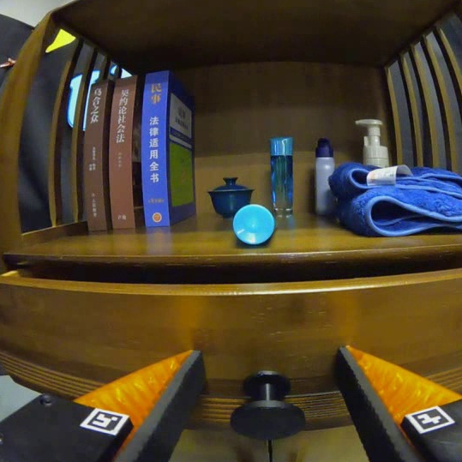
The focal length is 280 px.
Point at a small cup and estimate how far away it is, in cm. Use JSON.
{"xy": [254, 221], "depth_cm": 21.8}
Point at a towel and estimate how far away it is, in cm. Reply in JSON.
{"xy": [429, 201], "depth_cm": 22.5}
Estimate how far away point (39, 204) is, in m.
0.785
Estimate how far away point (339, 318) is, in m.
0.141
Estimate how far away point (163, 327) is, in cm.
14.0
